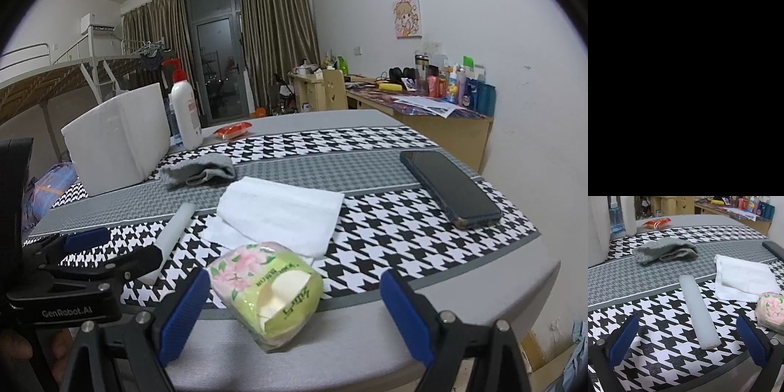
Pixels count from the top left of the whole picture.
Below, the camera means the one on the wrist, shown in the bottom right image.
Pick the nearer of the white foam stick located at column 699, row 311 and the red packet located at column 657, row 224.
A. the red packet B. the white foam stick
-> B
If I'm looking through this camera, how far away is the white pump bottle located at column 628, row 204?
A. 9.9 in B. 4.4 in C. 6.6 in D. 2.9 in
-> A
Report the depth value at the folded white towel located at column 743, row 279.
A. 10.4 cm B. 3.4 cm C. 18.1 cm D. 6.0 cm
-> C
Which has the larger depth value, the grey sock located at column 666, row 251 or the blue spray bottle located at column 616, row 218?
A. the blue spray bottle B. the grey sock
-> A
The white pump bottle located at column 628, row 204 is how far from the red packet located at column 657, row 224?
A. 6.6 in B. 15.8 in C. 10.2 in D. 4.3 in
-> D
